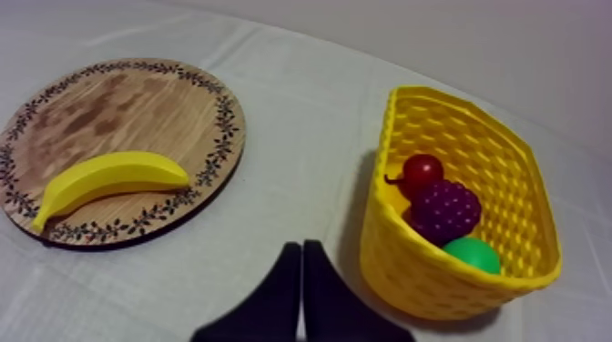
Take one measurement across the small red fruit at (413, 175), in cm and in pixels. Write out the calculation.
Real size ~ 5.2 cm
Endpoints: (398, 185), (439, 160)
Size in pixels = sqrt((439 - 398)**2 + (185 - 160)**2) = 48 px
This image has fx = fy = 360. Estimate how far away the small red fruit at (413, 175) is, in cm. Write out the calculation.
Distance from the camera = focal length * real size / size in pixels = 360 * 5.2 / 48 = 39.0 cm
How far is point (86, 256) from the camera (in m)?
0.247
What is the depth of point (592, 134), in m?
0.561
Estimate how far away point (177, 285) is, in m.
0.256
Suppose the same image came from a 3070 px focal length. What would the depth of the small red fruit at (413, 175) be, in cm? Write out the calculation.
Distance from the camera = focal length * real size / size in pixels = 3070 * 5.2 / 48 = 332.6 cm
